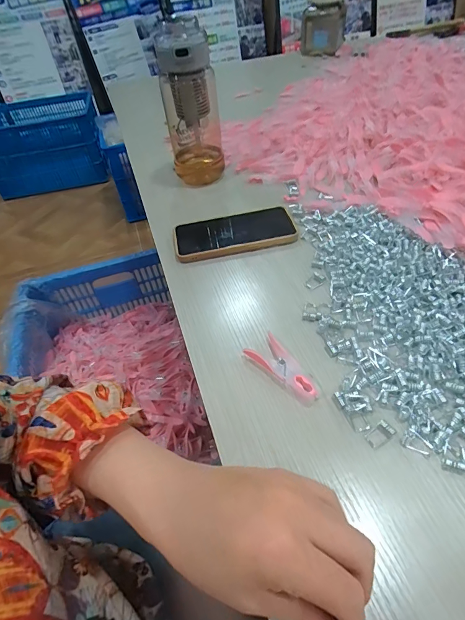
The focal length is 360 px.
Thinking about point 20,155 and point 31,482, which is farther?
point 20,155

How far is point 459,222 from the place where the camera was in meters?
0.418

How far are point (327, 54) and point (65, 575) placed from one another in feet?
4.073

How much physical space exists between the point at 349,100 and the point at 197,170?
0.358m

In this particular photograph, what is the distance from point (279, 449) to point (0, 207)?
7.729ft

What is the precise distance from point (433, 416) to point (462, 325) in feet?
0.332

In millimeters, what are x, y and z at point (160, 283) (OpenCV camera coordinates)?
(-223, -83, 1110)

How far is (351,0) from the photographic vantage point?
207.3 centimetres

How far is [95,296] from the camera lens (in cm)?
107.1

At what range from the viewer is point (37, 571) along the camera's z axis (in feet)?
0.770

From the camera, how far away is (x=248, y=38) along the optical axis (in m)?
2.201

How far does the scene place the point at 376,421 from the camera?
292 millimetres

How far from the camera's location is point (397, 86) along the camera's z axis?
0.763 meters

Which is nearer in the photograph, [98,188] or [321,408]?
[321,408]

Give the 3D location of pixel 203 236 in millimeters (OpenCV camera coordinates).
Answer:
(-41, -103, 504)

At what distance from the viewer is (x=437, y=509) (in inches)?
9.99

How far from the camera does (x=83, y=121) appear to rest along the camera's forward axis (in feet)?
6.824

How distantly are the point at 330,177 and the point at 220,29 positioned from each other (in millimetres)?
2183

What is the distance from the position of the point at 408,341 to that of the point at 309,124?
0.477 m

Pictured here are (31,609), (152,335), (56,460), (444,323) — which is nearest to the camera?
(31,609)

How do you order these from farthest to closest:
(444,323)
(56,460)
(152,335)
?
(152,335) > (444,323) > (56,460)

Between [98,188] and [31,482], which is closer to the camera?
[31,482]

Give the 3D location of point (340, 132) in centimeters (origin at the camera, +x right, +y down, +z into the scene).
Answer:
(18.4, -30.5, 61.7)
